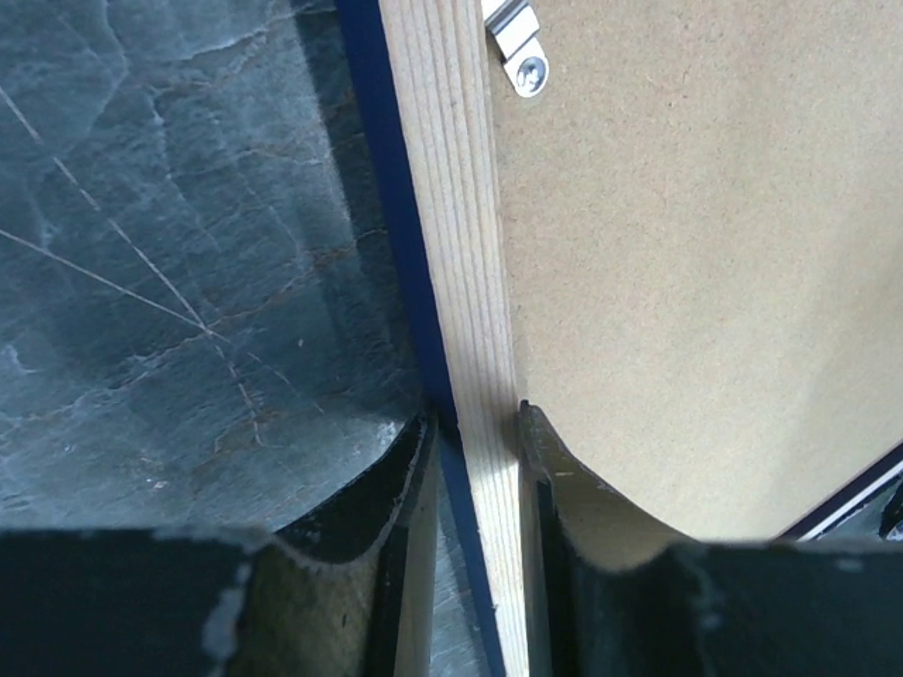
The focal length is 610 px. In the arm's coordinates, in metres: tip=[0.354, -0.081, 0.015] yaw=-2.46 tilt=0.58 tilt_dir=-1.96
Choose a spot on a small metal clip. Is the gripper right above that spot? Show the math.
Small metal clip: pixel (510, 27)
Going straight down, the gripper lands at: (468, 402)
Gap right in the picture ~ 0.006 m
Gap up in the picture ~ 0.085 m
Picture right, in the arm's axes = (cos(yaw), sin(yaw)) = (cos(-2.46), sin(-2.46)) = (-0.777, -0.630)
Picture up, in the arm's axes = (-sin(yaw), cos(yaw)) = (0.630, -0.777)
Move = gap right * picture right + gap up * picture up = 0.006 * (-0.777, -0.630) + 0.085 * (0.630, -0.777) = (0.049, -0.070) m
Goal = tip + move = (0.354, -0.081) + (0.049, -0.070) = (0.403, -0.151) m
Distance to move = sqrt(0.049**2 + (-0.070)**2) = 0.085 m
Lined up (within 0.02 m)? 0.085 >= 0.02, so no
